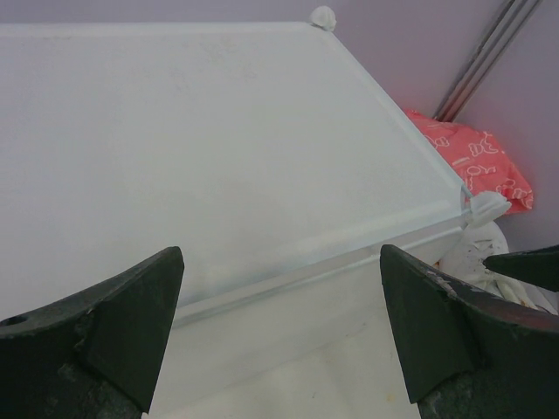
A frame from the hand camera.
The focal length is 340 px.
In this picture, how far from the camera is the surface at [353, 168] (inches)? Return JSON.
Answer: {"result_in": 10.9}
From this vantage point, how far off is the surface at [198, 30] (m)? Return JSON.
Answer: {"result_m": 0.360}
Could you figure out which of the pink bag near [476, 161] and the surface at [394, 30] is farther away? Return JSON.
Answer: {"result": "pink bag near [476, 161]"}
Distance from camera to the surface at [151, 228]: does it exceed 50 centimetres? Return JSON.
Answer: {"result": false}
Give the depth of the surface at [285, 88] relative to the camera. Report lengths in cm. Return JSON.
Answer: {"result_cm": 32.6}
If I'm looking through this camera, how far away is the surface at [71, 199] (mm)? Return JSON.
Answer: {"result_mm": 210}
